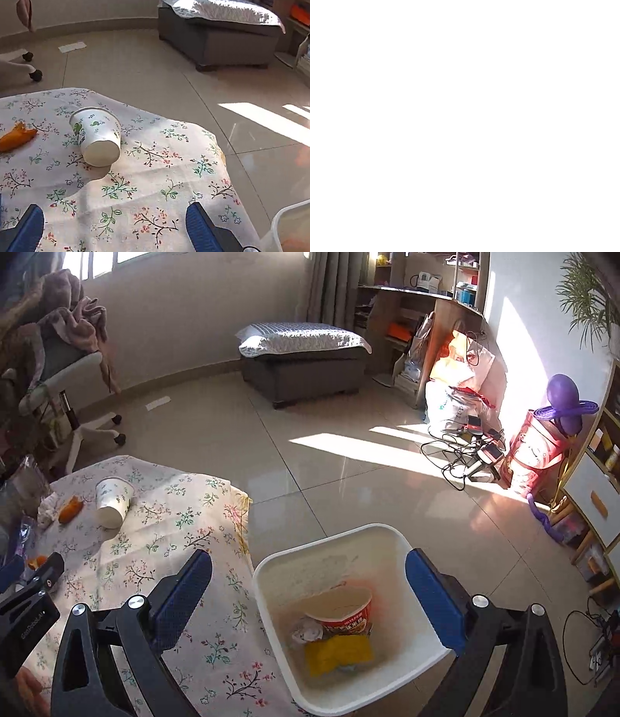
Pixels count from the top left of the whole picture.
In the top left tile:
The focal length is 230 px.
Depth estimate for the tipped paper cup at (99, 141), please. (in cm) 29cm.
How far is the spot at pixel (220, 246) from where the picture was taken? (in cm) 8cm.
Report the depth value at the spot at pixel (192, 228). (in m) 0.11m.
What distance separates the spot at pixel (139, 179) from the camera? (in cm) 31cm.
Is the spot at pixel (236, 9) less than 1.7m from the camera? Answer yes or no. Yes.
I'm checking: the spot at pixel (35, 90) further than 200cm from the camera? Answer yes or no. No.
